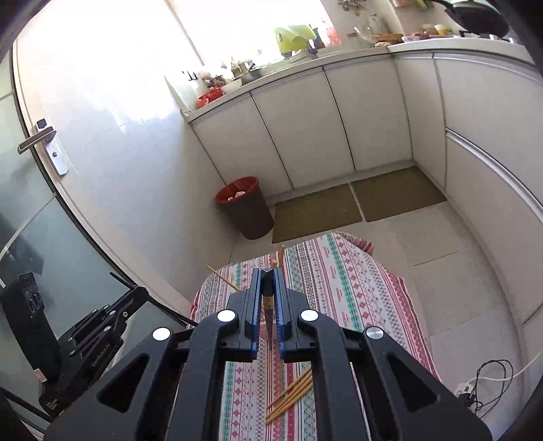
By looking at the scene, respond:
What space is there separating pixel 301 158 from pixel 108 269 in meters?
1.086

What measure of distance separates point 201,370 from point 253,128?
1181 millimetres

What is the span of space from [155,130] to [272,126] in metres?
0.615

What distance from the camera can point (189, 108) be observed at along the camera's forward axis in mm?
1050

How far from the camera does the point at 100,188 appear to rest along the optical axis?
1.711 feet

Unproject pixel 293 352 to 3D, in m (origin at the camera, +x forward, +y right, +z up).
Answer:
(0.062, 0.009, -0.045)

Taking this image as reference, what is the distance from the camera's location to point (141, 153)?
2.366ft

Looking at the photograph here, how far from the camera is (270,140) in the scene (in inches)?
43.87

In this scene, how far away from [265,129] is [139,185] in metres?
0.719

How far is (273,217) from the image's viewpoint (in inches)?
52.10

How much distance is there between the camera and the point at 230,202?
42.12 inches

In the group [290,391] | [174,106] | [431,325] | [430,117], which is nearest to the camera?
[290,391]

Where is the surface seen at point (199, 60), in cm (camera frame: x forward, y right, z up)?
(130.5, -58.1, 139.2)

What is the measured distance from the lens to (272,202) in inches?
55.44

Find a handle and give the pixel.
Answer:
(37,139)

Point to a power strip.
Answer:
(463, 388)

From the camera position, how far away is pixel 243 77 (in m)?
1.145

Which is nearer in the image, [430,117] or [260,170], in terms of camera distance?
[430,117]

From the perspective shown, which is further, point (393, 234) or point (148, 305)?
point (393, 234)

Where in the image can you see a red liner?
(246, 184)
